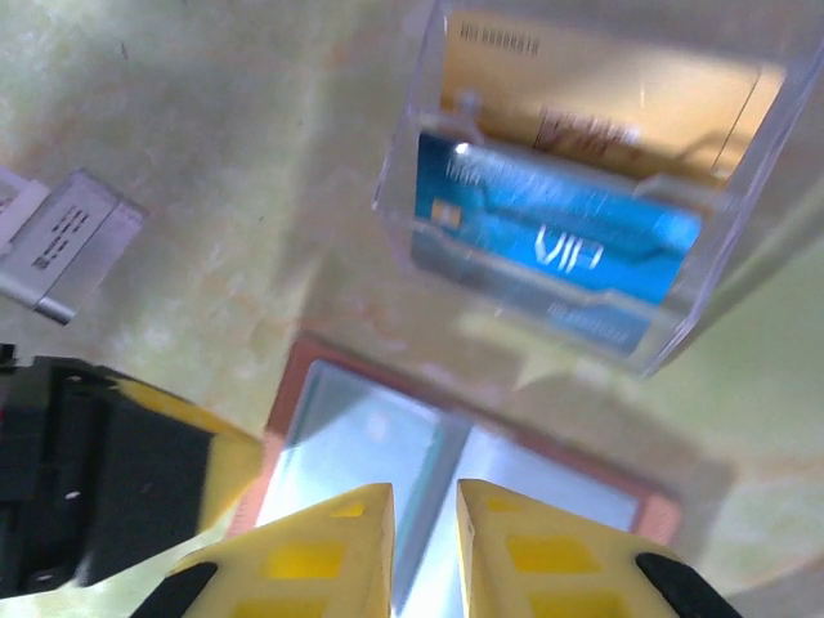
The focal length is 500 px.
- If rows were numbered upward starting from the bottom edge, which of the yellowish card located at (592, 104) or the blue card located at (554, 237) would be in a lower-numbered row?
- The blue card
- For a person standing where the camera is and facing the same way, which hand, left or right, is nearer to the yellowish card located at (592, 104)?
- Right
